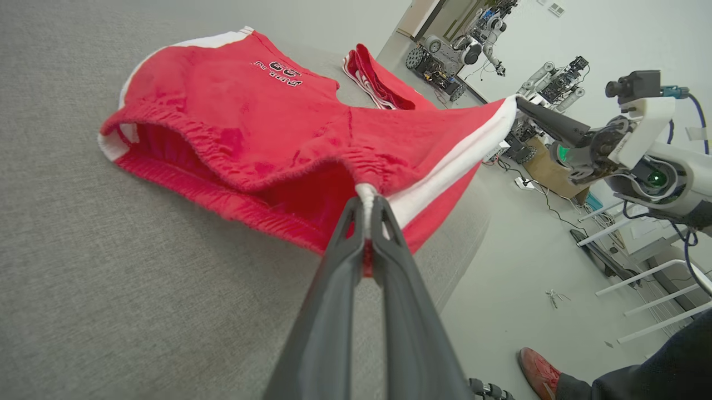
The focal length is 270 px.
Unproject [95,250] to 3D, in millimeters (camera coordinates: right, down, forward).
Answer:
(-134, 31, 133)

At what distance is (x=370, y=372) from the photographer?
193 millimetres

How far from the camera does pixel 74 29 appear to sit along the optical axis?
0.714 feet

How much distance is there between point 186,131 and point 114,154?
0.052 m

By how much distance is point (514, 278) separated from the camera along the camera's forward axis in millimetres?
1102

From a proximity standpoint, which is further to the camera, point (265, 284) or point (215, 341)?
point (265, 284)

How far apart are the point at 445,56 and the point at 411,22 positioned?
4.452 feet

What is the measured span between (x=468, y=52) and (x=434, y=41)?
0.366 metres

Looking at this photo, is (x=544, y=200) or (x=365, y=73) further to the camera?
(x=544, y=200)

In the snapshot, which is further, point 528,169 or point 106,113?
point 528,169

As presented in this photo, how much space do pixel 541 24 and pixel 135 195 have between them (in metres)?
4.273

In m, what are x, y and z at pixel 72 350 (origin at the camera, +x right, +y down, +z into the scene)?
(-0.123, 0.070, 0.109)

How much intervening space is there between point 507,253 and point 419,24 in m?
3.568

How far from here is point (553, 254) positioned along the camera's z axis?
57.74 inches

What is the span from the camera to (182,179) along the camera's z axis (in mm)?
170

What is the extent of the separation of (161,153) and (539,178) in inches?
101.79

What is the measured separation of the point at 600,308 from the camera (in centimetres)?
132.4

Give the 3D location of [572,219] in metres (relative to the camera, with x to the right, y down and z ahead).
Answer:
(1.668, 0.220, 2.049)

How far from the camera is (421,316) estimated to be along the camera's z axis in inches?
2.40

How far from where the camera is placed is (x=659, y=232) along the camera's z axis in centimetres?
176.8

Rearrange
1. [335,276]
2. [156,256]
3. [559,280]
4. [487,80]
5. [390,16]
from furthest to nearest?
[487,80], [559,280], [390,16], [156,256], [335,276]

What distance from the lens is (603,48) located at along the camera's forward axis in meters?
2.846

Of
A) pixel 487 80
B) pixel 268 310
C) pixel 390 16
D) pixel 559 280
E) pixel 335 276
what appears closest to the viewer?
pixel 335 276
